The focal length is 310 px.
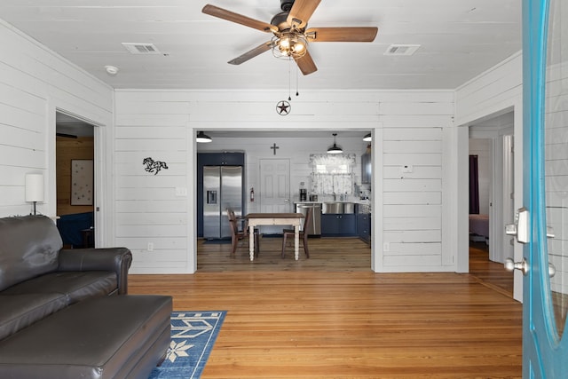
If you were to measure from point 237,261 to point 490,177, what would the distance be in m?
4.46

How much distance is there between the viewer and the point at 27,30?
276 cm

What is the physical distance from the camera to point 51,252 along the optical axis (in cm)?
253

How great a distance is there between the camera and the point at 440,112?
4.38m

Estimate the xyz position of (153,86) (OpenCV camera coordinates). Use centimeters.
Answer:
(-176, -140, 420)

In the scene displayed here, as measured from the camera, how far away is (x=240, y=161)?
7.20m

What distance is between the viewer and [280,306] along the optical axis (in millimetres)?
3107

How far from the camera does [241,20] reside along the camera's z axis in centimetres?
205

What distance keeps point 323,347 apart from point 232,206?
5.11m

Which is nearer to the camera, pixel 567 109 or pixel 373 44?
pixel 567 109

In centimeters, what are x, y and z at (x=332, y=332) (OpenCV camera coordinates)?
(40, 118, 256)

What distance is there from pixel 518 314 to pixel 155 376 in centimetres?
317

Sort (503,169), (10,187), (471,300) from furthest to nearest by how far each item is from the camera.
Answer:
(503,169)
(471,300)
(10,187)

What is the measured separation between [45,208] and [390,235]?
413cm

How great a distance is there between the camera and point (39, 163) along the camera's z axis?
299 centimetres

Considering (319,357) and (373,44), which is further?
(373,44)

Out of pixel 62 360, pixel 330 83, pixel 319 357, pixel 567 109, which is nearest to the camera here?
pixel 567 109

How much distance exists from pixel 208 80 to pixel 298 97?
126 cm

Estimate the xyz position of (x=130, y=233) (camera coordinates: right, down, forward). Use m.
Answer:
(-2.16, 0.62, 4.34)

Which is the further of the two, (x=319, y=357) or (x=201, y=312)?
(x=201, y=312)

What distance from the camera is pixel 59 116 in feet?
14.3

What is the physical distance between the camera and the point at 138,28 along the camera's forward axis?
2742mm

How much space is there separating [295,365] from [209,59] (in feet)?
9.96
